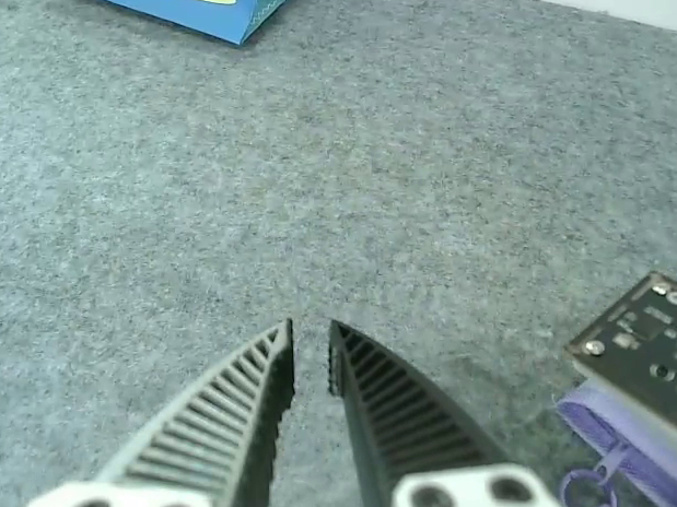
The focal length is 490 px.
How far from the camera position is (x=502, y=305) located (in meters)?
0.26

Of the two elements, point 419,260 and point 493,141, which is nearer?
point 419,260

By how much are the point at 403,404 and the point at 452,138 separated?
0.828ft

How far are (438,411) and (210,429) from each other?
0.143ft

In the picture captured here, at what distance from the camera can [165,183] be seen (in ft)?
0.98

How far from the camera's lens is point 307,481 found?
21.4 centimetres

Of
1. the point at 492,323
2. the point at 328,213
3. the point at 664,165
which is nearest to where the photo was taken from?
the point at 492,323

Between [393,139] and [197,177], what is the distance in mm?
126

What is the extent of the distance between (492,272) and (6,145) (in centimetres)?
31.0

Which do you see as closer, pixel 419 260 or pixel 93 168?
pixel 419 260

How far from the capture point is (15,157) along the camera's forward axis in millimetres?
308

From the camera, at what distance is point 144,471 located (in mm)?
81

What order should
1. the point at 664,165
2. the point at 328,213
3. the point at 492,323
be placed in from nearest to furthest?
the point at 492,323 → the point at 328,213 → the point at 664,165

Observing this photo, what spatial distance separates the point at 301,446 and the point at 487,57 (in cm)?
29.8

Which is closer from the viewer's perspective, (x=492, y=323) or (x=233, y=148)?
(x=492, y=323)

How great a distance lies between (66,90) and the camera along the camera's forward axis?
1.117ft

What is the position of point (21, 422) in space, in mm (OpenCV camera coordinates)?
(-146, 78, 225)

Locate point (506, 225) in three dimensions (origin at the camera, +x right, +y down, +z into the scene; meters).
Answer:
(0.097, -0.016, 0.286)

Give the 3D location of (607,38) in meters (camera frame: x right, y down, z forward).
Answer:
(0.204, -0.163, 0.377)

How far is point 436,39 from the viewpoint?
1.225 ft

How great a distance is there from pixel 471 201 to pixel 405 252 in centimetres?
5.6

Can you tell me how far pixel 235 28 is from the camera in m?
0.35

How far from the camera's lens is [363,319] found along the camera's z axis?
25.4 centimetres
